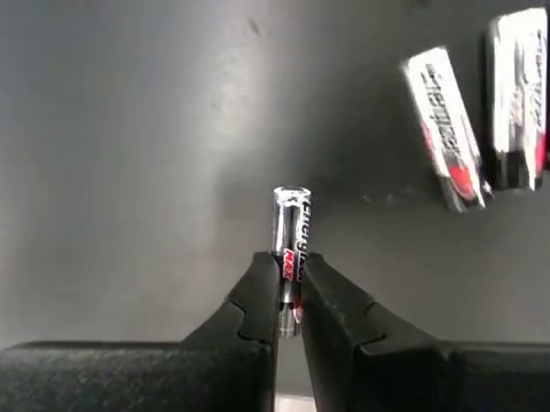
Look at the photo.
The 3D distance between the silvery-white battery at x=291, y=234 and the surface at x=14, y=295 comes to fifteen centimetres.
From the lens, the silvery-white battery at x=291, y=234 is about ten centimetres away.
The surface at x=14, y=295 sits seventeen centimetres from the camera.
The actual distance between the surface at x=516, y=303 and the surface at x=458, y=80 is close to eight centimetres.
Between the surface at x=234, y=119 and the surface at x=140, y=260, the nearer to the camera turns out to be the surface at x=234, y=119.
The estimated depth of the surface at x=458, y=80 from the camera is twelve centimetres.
